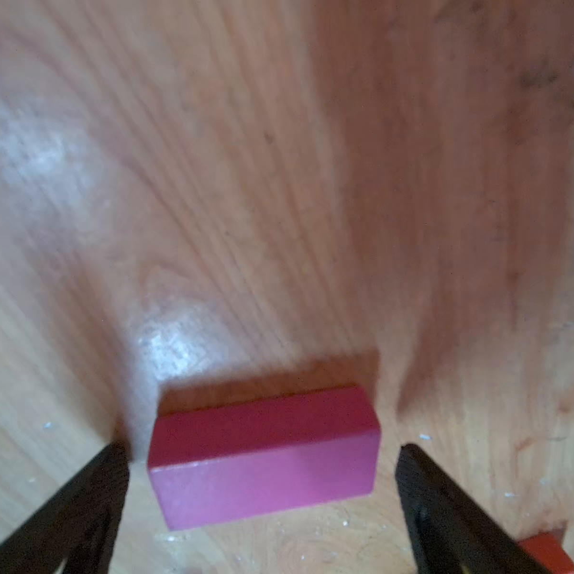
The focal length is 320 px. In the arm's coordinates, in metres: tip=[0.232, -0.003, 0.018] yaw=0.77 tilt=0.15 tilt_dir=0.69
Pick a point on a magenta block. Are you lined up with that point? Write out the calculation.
Magenta block: at (259, 457)
Going straight down, the gripper lands at: (259, 460)
Offset right in the image ~ -0.002 m
Offset up in the image ~ 0.014 m
Image right, in the arm's axes = (cos(yaw), sin(yaw)) = (cos(0.77), sin(0.77)) = (0.718, 0.696)
Image up, in the arm's axes = (-sin(yaw), cos(yaw)) = (-0.696, 0.718)
Move = offset right * image right + offset up * image up = -0.002 * (0.718, 0.696) + 0.014 * (-0.696, 0.718) = (-0.011, 0.009) m
New position = tip + move = (0.232, -0.003) + (-0.011, 0.009) = (0.221, 0.006) m
Length of the move = sqrt((-0.011)**2 + 0.009**2) = 0.014 m
Lined up (within 0.02 m)? 0.014 < 0.02, so yes
